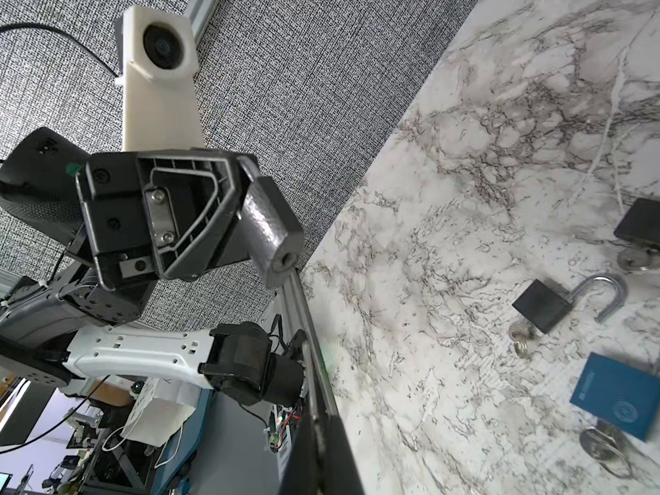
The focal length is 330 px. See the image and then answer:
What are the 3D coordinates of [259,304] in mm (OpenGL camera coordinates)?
(-175, -133, -797)

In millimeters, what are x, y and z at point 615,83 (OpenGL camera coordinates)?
(258, 139, -298)

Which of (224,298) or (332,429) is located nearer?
(332,429)

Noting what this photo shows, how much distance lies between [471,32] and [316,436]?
2.148 feet

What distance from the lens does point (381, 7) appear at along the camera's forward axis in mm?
624

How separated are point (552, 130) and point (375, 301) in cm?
26.8

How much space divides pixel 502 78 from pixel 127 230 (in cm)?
46.9

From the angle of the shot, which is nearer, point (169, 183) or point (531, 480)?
point (169, 183)

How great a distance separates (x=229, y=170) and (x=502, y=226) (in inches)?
11.52

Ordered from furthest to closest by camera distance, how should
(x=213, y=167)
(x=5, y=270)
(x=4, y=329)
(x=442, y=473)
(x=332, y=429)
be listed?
(x=5, y=270)
(x=4, y=329)
(x=442, y=473)
(x=213, y=167)
(x=332, y=429)

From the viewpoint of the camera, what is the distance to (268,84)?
2.061 ft

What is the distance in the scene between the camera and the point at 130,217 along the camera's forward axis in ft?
0.57

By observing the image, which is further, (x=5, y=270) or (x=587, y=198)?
(x=5, y=270)

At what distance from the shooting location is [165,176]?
0.17m

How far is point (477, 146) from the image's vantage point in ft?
1.36

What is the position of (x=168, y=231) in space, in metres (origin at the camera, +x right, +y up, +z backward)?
(-0.086, 0.008, -0.172)

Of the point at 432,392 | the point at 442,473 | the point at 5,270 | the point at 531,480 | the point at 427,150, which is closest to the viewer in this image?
the point at 531,480

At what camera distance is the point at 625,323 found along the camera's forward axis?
0.22 meters

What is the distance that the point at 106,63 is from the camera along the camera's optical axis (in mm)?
550

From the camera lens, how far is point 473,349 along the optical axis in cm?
29.6

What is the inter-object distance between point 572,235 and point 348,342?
0.946 feet

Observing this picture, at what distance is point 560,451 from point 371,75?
0.64 m

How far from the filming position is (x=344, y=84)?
0.66 metres
